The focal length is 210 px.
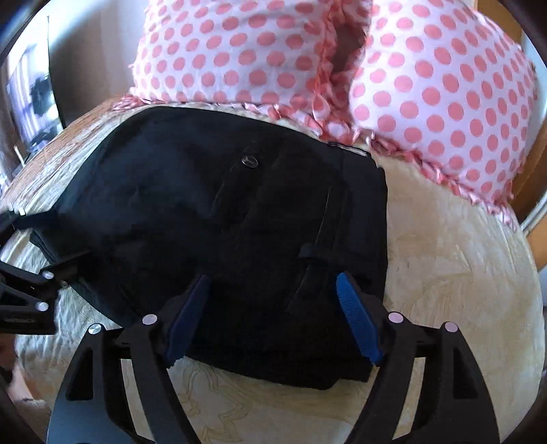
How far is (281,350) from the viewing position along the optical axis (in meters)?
0.09

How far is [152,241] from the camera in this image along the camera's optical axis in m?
0.12

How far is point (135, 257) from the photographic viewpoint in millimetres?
115

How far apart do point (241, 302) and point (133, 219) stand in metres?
0.10

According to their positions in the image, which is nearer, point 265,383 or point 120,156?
point 265,383

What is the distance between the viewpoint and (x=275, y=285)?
0.11 meters

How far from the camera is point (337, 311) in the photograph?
105mm

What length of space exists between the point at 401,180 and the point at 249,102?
0.26 metres

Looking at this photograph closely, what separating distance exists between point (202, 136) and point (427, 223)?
260 millimetres

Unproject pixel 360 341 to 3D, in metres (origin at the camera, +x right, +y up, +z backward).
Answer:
(0.037, -0.050, -0.074)

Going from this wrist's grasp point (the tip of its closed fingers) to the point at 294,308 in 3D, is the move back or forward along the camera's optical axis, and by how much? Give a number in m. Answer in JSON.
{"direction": "back", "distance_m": 0.024}

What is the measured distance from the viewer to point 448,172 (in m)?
0.25

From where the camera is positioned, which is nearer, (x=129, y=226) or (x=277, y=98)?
(x=129, y=226)

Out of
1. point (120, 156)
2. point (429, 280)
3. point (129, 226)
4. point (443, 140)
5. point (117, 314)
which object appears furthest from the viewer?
point (443, 140)

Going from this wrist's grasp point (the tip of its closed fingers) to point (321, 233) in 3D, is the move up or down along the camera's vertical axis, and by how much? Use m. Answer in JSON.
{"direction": "up", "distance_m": 0.030}

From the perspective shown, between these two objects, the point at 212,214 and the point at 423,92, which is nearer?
the point at 212,214

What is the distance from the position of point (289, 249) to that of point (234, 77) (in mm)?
301

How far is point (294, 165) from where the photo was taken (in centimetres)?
17.2

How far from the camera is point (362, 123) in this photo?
281mm

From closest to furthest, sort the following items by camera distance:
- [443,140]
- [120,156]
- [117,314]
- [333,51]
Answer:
1. [117,314]
2. [120,156]
3. [443,140]
4. [333,51]

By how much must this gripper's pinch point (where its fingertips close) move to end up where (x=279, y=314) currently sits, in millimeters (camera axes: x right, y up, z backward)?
(2, -12, 26)

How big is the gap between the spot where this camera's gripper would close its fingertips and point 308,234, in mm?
36

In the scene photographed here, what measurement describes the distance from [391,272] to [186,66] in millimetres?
425

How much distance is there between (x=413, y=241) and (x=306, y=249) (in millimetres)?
127

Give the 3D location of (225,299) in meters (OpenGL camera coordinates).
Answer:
(-0.026, -0.041, -0.106)

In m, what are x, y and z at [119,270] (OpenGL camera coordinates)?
(-0.101, -0.031, -0.109)

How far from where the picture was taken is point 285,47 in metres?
0.24
